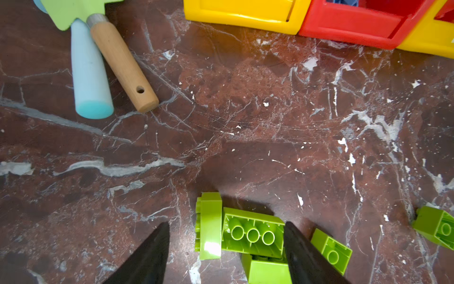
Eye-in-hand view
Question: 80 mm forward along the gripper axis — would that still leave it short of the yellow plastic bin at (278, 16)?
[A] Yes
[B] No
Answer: A

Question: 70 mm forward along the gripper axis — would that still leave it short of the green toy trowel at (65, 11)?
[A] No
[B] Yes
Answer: B

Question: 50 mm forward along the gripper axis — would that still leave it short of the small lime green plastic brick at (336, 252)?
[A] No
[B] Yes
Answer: A

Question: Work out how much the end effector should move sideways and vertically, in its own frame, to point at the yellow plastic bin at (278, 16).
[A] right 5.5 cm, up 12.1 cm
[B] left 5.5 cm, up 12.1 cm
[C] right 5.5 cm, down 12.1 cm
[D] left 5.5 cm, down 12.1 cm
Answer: A

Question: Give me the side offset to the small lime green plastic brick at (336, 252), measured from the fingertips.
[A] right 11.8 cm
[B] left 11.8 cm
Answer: A

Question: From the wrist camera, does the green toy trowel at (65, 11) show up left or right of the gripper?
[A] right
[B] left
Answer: B

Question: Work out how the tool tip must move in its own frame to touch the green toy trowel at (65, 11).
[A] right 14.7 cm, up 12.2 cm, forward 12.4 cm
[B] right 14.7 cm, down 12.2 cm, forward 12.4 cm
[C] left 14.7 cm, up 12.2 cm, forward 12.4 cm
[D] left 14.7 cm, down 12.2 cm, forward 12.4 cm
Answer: C

